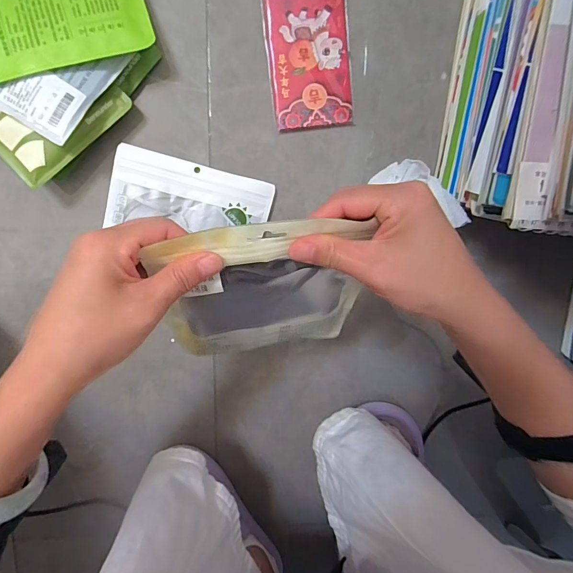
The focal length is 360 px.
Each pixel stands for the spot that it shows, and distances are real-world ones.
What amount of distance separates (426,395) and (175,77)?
1.733 feet

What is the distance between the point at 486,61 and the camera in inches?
15.86

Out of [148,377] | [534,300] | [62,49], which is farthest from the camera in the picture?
[534,300]

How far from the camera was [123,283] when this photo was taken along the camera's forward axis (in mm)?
198

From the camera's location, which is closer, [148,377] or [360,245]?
[360,245]

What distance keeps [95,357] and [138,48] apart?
341 mm

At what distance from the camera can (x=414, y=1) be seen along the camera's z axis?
43.1 cm

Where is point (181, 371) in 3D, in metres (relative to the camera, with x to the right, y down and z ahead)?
(-0.141, 0.113, 0.476)

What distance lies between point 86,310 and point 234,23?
0.389 meters

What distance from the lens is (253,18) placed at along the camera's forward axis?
1.334ft

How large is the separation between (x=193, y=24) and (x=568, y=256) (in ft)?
1.856

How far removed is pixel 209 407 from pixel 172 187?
293 mm

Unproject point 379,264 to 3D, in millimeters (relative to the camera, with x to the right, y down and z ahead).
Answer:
(53, -13, 218)

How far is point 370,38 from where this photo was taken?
16.80 inches

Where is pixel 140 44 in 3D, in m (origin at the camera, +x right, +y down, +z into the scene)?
(-0.153, -0.252, 0.361)

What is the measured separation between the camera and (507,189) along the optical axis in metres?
0.361

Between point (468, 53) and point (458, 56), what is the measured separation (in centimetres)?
1.4

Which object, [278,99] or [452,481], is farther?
[452,481]

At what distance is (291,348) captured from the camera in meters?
0.491

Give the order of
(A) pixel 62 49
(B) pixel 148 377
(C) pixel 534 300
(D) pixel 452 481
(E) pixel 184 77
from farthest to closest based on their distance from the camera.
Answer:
(D) pixel 452 481
(C) pixel 534 300
(B) pixel 148 377
(E) pixel 184 77
(A) pixel 62 49

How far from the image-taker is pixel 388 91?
17.48 inches

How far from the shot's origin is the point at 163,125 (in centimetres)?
41.4

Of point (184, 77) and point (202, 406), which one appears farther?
point (202, 406)
